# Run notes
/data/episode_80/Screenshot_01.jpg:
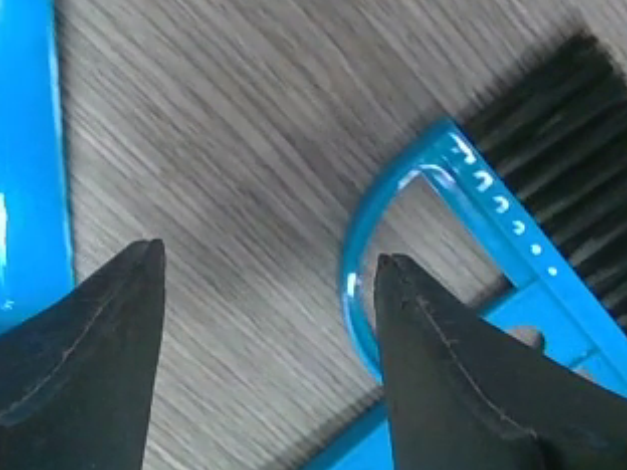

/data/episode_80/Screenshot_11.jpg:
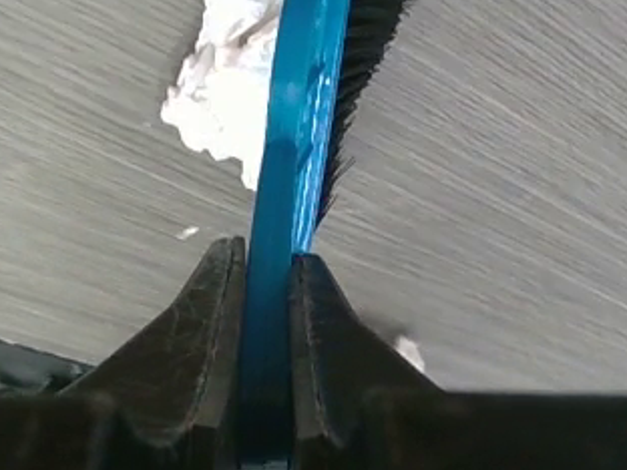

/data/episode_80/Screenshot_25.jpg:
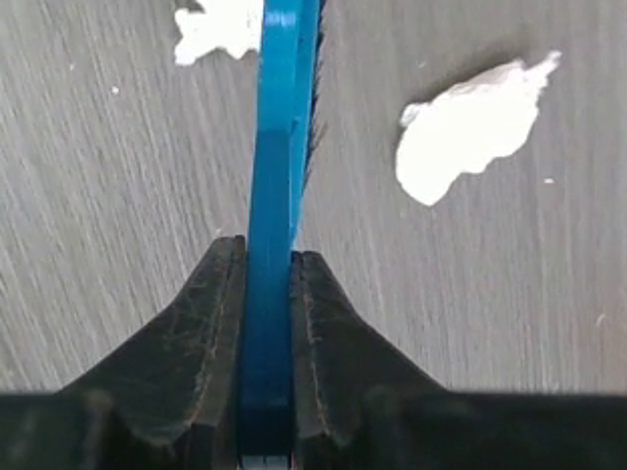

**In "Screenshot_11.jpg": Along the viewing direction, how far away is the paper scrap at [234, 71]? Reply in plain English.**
23.0 cm from the camera.

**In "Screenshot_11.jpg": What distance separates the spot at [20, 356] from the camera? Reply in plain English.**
Estimated at 33.6 cm.

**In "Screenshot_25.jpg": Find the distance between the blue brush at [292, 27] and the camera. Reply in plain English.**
Its depth is about 14.3 cm.

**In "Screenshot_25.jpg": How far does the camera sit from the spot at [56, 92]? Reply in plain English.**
Estimated at 29.4 cm.

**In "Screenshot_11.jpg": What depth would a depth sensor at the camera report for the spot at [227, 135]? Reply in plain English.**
The spot at [227, 135] sits about 25.1 cm away.

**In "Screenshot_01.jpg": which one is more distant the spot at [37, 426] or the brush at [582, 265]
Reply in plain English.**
The brush at [582, 265] is deeper.

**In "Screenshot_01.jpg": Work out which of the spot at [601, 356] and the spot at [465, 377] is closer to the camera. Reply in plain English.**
It looks like the spot at [465, 377] is nearer.

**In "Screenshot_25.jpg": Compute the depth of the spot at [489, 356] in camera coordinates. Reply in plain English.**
Around 41.4 cm.

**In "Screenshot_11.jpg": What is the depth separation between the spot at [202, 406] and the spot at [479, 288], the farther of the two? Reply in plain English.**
That's about 26.3 cm.

